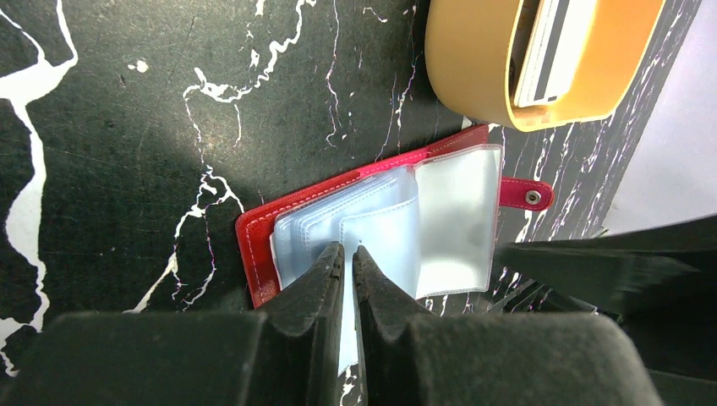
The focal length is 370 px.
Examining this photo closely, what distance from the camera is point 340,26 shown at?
127mm

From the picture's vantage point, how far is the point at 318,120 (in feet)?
0.446

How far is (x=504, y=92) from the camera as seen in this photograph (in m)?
0.132

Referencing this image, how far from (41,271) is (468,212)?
0.184m

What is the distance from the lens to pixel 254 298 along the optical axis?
14.4 cm

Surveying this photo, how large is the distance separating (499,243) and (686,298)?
155 millimetres

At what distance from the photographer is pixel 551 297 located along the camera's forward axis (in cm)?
45.8

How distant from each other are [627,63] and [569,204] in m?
0.223

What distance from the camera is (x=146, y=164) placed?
10.2 cm

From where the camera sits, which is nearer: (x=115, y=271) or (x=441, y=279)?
(x=115, y=271)

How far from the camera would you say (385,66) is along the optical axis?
0.486ft

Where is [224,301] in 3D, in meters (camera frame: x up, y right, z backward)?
(-0.036, -0.048, -0.139)

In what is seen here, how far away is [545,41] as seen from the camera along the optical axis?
180mm

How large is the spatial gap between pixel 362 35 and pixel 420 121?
0.186 feet

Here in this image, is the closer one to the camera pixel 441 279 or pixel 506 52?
pixel 506 52

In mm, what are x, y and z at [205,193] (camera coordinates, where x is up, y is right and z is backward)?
(4, -47, -117)

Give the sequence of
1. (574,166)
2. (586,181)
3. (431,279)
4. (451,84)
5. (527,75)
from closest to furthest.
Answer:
(451,84) < (527,75) < (431,279) < (574,166) < (586,181)
